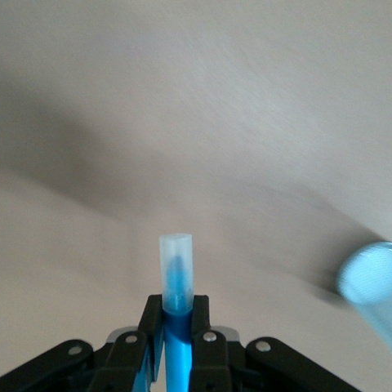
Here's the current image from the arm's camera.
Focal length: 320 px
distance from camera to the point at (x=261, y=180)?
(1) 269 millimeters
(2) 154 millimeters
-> (1)
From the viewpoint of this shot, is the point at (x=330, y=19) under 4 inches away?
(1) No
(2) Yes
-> (1)
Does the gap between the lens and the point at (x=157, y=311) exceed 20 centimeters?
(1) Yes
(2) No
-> (2)
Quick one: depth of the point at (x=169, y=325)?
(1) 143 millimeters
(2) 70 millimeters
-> (1)
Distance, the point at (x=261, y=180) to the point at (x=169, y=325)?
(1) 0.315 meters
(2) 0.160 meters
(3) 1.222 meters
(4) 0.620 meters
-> (2)
